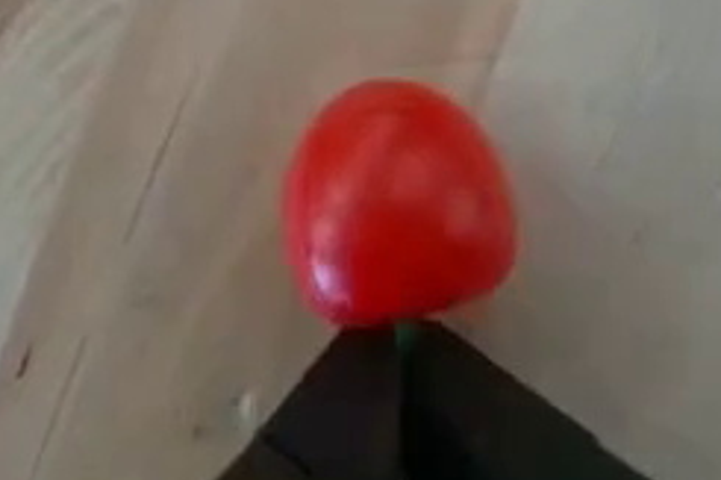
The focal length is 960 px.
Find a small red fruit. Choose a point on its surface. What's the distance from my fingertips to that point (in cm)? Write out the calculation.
Where the fingertips would meet: pixel (397, 358), depth ≈ 11.0 cm
Small red fruit: pixel (395, 198), depth ≈ 9.8 cm
Forward = object depth - fingertip depth = 9.8 - 11.0 = -1.2 cm
Right of the fingertips ≈ -0.1 cm
Down from the fingertips ≈ -1.8 cm
Distance = √(forward² + right² + down²) = √((-1.2)² + (-0.1)² + (-1.8)²) = 2.2 cm
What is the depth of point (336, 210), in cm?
10.0
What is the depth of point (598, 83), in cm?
10.8
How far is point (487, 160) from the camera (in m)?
0.10
